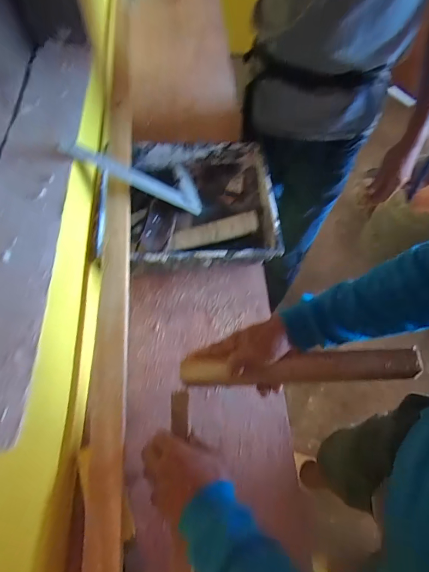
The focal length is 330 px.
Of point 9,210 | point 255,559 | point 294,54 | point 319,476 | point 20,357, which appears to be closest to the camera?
point 255,559

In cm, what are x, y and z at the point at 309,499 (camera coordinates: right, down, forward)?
(12.5, 28.1, 42.8)

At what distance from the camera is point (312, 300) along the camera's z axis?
0.420m

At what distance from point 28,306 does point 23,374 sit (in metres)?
0.078

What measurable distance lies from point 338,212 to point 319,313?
1.273 meters

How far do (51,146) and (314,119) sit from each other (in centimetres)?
47.1

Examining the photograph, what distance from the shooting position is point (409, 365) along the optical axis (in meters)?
0.391

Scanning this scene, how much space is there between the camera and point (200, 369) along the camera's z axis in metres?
0.440

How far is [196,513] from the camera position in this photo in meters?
0.317

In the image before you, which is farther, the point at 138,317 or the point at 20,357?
the point at 138,317

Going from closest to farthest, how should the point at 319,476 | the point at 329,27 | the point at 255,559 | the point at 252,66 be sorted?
the point at 255,559
the point at 329,27
the point at 252,66
the point at 319,476

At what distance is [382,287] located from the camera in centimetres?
37.9

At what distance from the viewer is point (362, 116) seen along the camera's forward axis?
612mm

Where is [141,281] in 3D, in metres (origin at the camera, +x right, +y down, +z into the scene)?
(-0.132, -0.007, 0.588)

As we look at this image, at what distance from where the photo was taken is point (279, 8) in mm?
597

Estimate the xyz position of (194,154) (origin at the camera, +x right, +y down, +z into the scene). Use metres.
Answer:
(-0.043, -0.278, 0.686)

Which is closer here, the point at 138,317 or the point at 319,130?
the point at 138,317

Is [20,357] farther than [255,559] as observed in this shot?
Yes

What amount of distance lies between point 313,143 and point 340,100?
0.305 ft

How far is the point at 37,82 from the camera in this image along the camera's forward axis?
0.549 meters

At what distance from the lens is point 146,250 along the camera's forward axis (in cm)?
56.3

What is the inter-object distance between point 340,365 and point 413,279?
0.445 ft

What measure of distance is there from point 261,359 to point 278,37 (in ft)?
1.662
